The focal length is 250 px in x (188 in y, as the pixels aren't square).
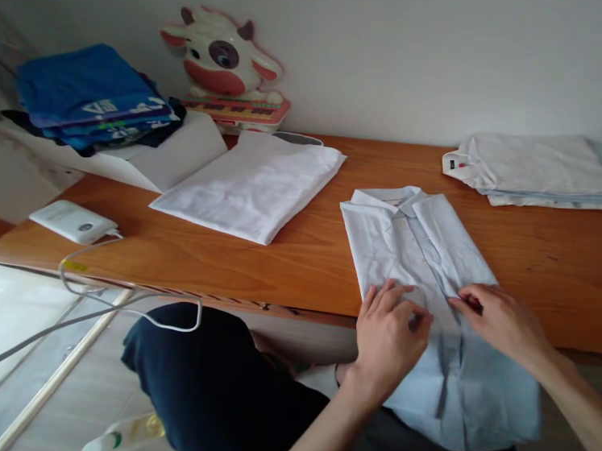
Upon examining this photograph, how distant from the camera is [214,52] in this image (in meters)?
0.531

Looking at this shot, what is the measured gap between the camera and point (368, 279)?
40.6cm

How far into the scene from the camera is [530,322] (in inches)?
11.35

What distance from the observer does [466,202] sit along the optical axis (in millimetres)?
498

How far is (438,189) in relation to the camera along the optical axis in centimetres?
52.6

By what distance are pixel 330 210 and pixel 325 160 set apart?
0.562 feet

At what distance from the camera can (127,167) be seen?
515 millimetres

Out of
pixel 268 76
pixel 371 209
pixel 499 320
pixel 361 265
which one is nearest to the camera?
pixel 499 320

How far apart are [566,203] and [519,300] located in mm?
363

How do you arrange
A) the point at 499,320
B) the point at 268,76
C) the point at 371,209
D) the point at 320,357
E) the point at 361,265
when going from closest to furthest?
the point at 499,320 → the point at 361,265 → the point at 371,209 → the point at 268,76 → the point at 320,357

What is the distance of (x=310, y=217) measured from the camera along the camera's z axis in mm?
513

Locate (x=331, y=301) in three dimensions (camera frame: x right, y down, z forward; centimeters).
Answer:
(5.1, 16.2, 40.1)

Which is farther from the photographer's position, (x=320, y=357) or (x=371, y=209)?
(x=320, y=357)

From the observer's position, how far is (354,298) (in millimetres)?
397

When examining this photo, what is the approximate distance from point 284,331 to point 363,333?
0.513m

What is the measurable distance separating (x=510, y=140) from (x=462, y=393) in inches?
27.87

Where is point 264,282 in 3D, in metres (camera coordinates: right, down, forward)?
(-0.056, 0.125, 0.432)

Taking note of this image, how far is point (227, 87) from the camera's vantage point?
1.959 ft

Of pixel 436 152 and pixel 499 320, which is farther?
pixel 436 152

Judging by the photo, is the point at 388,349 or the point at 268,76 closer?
the point at 388,349

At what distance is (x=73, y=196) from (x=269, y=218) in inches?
17.65

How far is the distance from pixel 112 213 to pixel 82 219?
0.051 metres

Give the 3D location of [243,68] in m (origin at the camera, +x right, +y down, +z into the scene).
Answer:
(-0.117, -0.444, 0.546)
